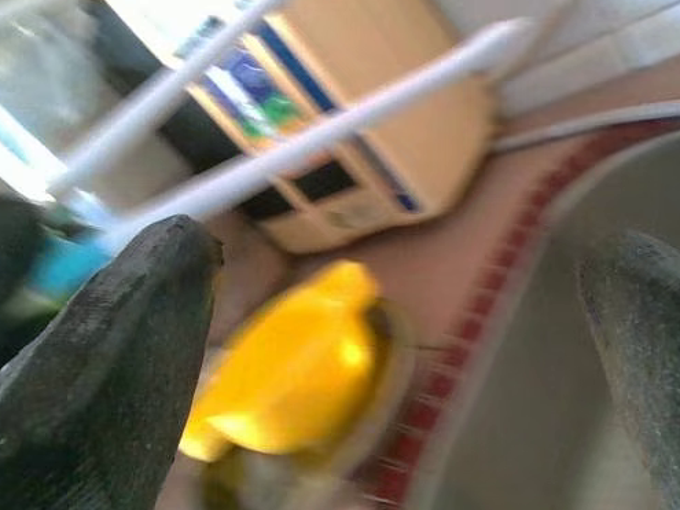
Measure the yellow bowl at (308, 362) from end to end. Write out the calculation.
Real size: about 13.9 cm
Opposite edges: (211, 460), (377, 293)
Size in pixels = sqrt((377 - 211)^2 + (460 - 293)^2) = 235 px
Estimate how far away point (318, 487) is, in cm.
25.4
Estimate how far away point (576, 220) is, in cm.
37.3
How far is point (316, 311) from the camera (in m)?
0.346
